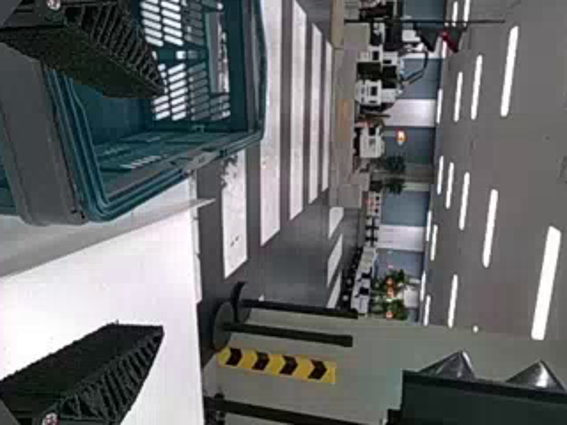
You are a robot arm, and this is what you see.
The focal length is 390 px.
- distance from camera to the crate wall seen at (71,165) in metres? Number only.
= 0.21
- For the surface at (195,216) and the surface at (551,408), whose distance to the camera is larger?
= surface at (195,216)
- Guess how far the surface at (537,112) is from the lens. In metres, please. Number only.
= 4.27
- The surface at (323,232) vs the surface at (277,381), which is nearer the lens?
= surface at (277,381)
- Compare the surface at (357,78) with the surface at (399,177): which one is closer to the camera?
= surface at (357,78)
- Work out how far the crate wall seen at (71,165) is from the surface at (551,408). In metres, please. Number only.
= 1.87
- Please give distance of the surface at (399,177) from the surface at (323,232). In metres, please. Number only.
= 6.39
